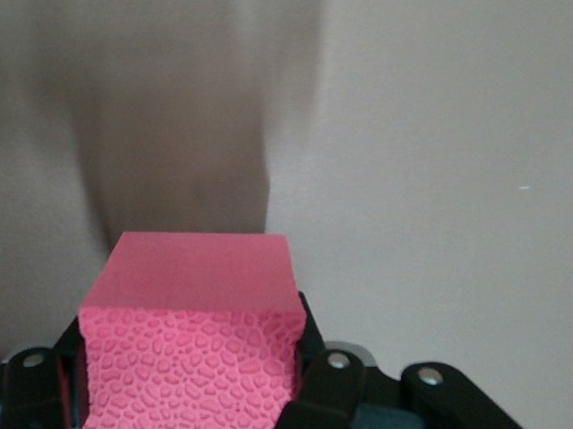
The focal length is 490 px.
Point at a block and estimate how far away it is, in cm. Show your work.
Pixel: (192, 319)
Opposite edges: (85, 339), (297, 339)
Span in the image = 297 − 85 = 212 px
Real span ≈ 5.4 cm
Distance from the camera = focal length × real span / span in the image = 490 × 5.4 / 212 = 12.5 cm
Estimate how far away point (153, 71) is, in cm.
17.6
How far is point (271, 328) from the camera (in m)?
0.12
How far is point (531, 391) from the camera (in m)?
0.26
